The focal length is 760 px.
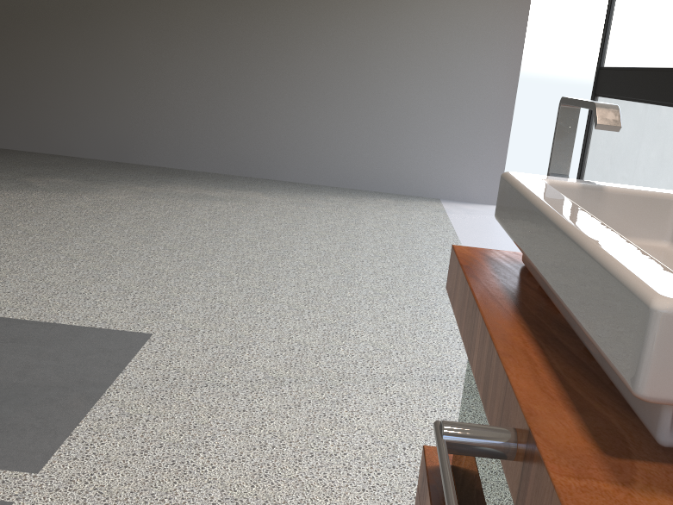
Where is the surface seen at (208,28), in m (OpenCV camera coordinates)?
(-1.00, -1.76, 6.01)

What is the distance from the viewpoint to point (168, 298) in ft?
10.2

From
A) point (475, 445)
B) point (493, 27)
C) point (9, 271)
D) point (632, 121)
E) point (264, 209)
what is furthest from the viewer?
point (493, 27)

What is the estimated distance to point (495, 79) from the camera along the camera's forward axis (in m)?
6.00

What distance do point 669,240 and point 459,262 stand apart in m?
0.35

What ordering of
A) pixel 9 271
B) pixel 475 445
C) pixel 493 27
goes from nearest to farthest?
pixel 475 445
pixel 9 271
pixel 493 27

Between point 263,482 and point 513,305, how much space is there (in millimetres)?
1037

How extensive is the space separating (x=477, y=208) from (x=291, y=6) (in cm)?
214

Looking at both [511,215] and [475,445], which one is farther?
[511,215]

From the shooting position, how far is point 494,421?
0.84 metres

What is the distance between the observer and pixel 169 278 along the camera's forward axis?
133 inches

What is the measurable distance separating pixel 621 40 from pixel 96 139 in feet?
13.5

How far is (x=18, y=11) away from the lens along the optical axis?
606cm

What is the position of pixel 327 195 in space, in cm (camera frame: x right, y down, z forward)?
(-7, -44, 584)

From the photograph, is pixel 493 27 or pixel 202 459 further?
pixel 493 27

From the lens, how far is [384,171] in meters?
6.21

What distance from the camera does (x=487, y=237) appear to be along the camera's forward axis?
4.95 m

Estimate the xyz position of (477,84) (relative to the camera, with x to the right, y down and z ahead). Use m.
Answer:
(1.12, -1.34, 6.01)

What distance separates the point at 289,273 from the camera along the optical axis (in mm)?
3646

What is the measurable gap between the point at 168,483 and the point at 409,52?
477 cm

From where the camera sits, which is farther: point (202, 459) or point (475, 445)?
point (202, 459)

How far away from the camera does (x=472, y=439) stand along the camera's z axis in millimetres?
721

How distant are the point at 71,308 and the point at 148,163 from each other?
3570 millimetres
